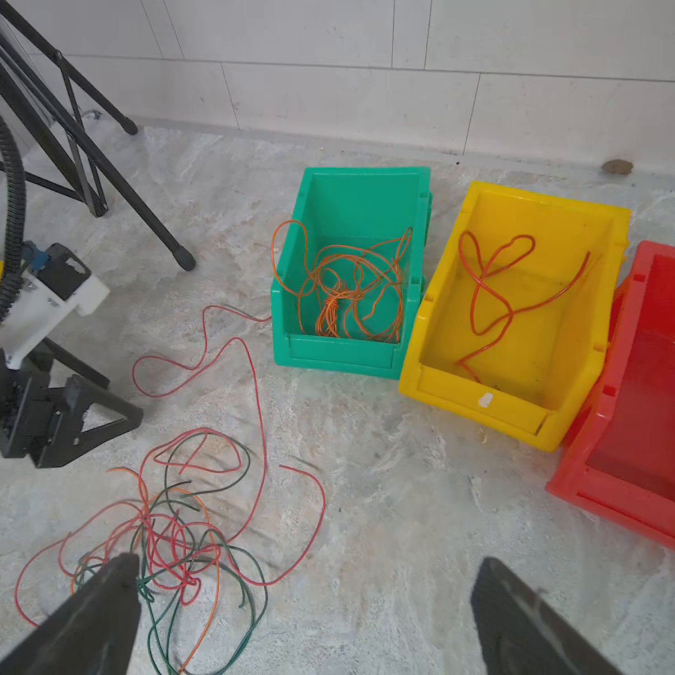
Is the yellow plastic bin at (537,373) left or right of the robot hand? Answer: right
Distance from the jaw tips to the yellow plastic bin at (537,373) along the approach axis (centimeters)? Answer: 22.8 centimeters
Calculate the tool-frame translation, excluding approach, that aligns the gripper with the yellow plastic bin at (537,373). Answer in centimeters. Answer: 20.4 centimeters right, 7.2 centimeters down
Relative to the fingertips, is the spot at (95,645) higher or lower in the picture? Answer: lower
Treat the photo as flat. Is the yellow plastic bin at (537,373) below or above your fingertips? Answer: above
